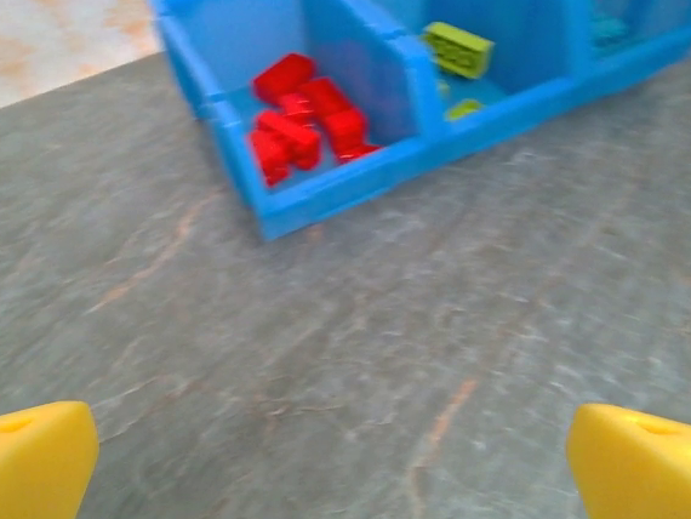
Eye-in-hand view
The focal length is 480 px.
### Work out how far the studs-up lime brick @ (461, 51) is from the camera's viewpoint. I need it in m. Roughly is fine.
0.47 m

### What would a ruler say the studs-up lime brick @ (461, 51) is, lengthwise (m)? Roughly is fine.
0.07 m

